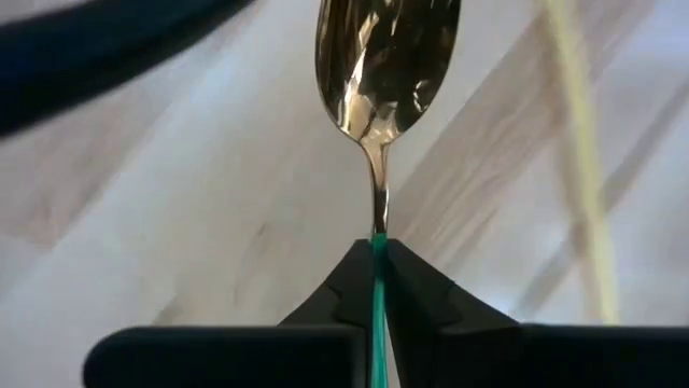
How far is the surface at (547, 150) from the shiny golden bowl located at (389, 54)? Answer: 0.119 meters
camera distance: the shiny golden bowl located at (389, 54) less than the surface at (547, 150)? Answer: yes
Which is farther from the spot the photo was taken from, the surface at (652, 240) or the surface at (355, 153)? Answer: the surface at (652, 240)
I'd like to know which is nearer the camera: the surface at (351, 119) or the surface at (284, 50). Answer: the surface at (351, 119)
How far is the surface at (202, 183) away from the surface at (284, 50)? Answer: 0.059 meters
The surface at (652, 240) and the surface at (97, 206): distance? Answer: 0.286 meters
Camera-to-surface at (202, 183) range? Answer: 0.130 meters
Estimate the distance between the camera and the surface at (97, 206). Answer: 0.121 meters
